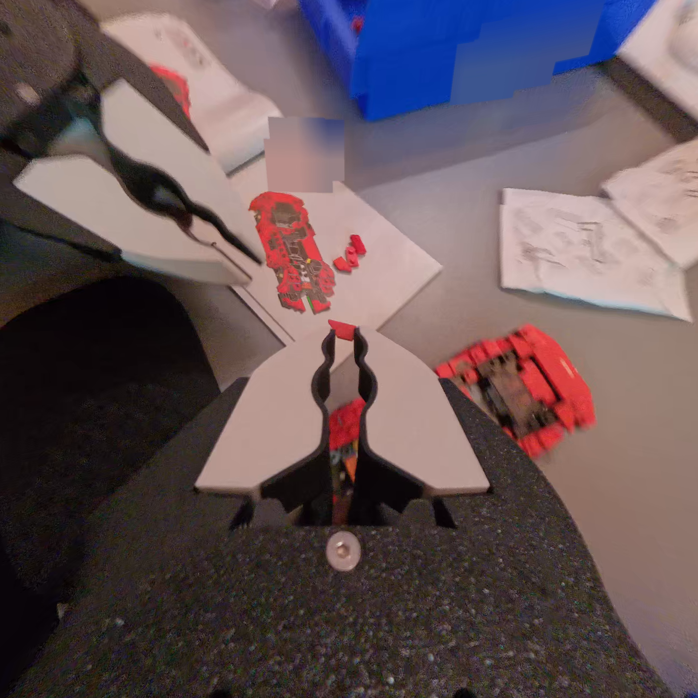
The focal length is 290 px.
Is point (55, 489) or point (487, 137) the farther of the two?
point (487, 137)

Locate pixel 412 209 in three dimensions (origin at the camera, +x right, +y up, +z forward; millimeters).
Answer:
(52, 114, 240)

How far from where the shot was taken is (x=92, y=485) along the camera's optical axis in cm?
16.2

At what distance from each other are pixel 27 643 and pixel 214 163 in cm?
26.3

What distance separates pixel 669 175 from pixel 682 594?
306 millimetres

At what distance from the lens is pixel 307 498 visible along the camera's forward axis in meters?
0.074

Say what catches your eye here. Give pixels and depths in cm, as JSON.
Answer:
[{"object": "grey tabletop", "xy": [608, 499], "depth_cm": 18.1}, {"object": "blue plastic bin", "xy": [434, 56], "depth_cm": 22.9}, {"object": "car", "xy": [294, 253], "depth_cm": 22.6}]

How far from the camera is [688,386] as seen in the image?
7.93 inches

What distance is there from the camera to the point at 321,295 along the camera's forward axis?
21.6 cm

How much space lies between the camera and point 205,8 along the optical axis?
308mm

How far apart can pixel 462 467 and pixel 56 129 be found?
207 mm

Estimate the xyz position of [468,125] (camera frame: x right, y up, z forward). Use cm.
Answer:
(10.9, 20.4, 26.7)

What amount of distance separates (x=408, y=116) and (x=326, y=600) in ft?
1.124

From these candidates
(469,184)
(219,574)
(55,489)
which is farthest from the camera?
(469,184)

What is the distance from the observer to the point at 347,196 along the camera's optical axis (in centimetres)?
24.2

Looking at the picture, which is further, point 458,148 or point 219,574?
point 458,148

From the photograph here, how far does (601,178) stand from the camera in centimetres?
25.2

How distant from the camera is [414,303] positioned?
0.216 metres
